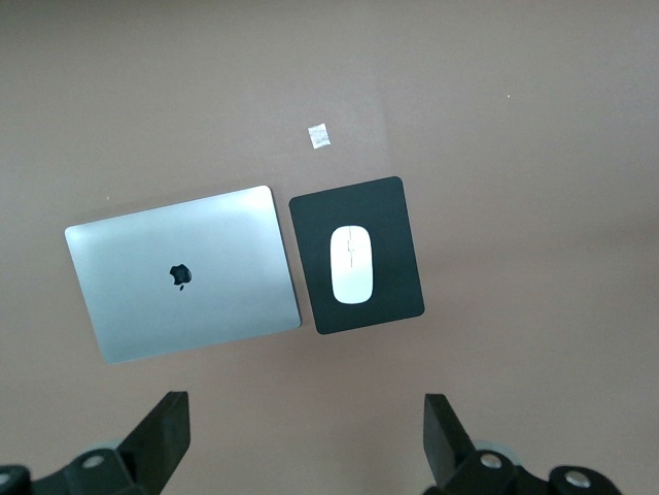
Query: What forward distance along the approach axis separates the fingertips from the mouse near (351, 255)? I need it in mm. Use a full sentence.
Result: The approach-axis offset between the TCP and the mouse near (351, 255) is 407mm.
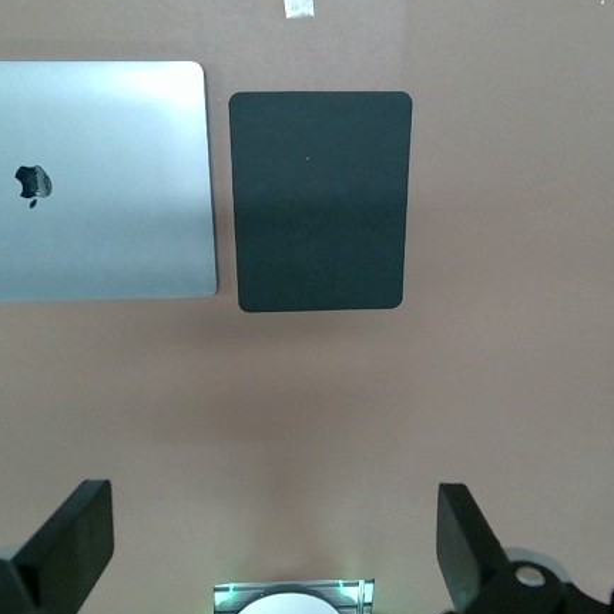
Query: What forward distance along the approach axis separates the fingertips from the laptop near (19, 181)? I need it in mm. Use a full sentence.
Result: The approach-axis offset between the TCP and the laptop near (19, 181) is 334mm.
